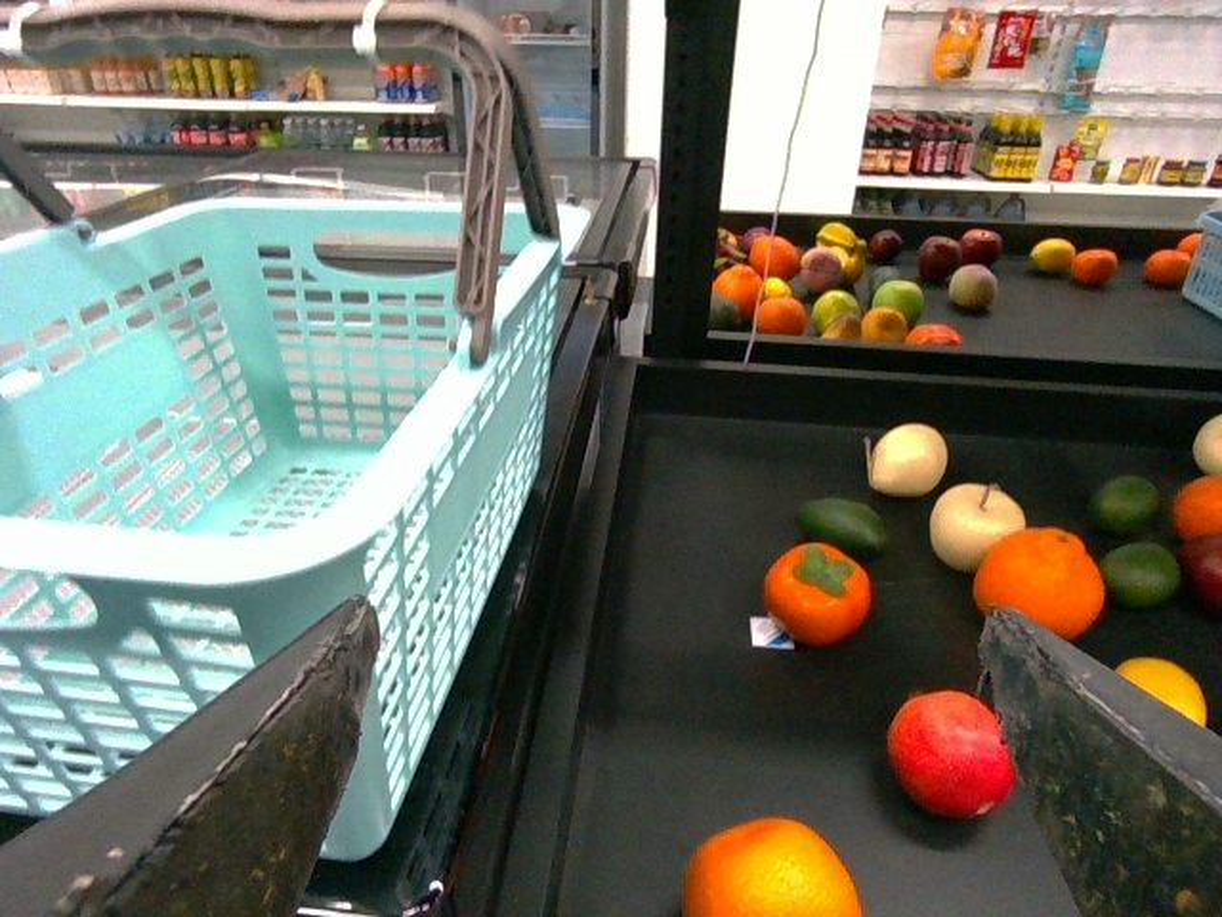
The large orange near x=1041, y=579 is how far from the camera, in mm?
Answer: Estimated at 618mm.
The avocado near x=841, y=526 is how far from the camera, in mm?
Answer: Estimated at 717mm.
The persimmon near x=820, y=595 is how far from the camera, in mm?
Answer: Estimated at 613mm.
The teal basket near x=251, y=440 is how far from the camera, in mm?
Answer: Estimated at 518mm.
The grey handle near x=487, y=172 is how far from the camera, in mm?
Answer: Estimated at 255mm.
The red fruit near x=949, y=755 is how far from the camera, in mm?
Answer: Estimated at 485mm.
